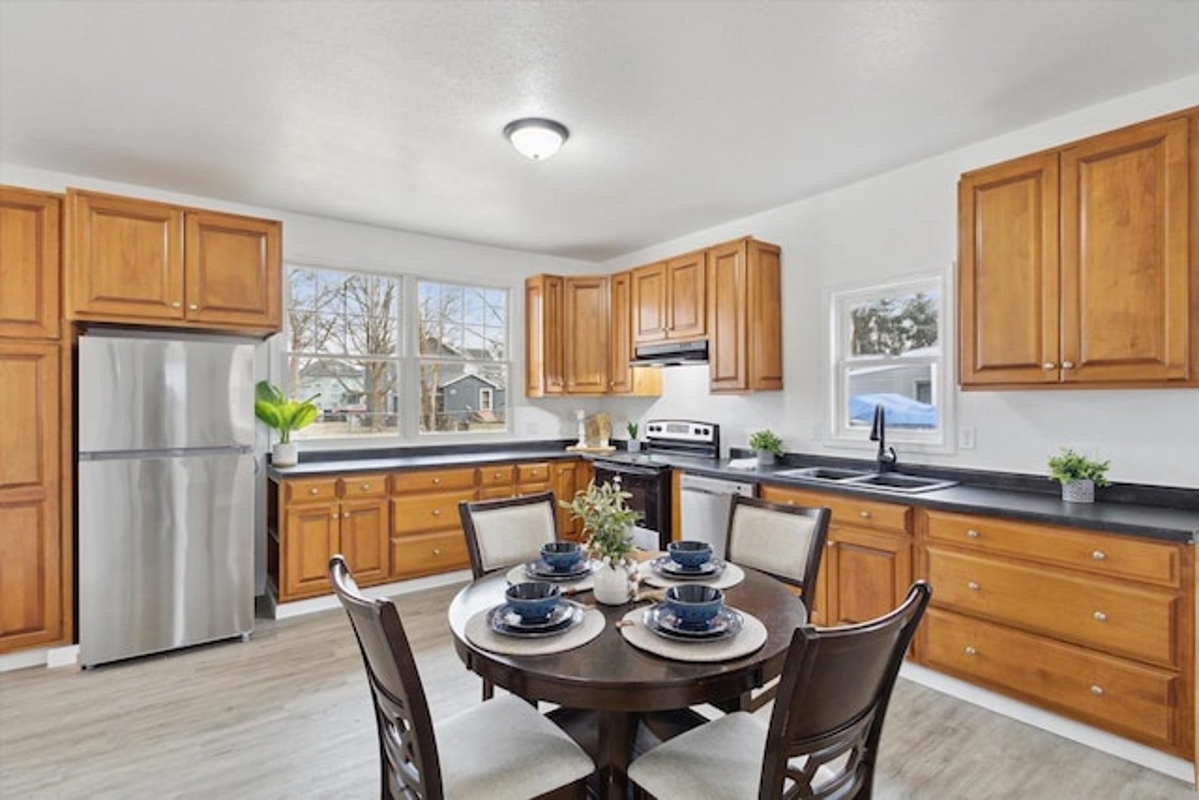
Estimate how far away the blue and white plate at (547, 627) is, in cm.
158.4
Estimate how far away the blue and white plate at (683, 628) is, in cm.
154.2
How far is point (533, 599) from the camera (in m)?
1.614
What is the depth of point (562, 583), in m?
1.979
